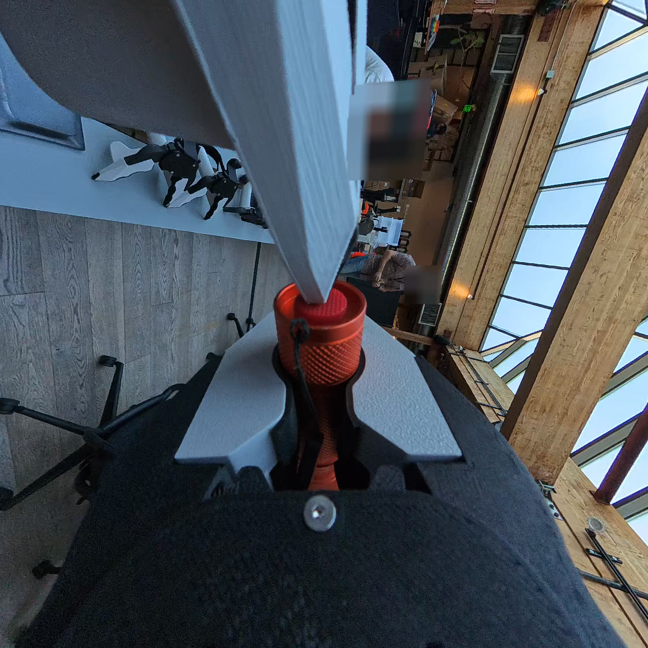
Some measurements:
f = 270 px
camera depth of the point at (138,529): 5.1 cm
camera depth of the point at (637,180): 213.3 cm
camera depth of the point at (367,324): 11.0 cm
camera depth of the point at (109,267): 128.9 cm
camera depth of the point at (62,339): 116.4 cm
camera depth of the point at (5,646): 124.5 cm
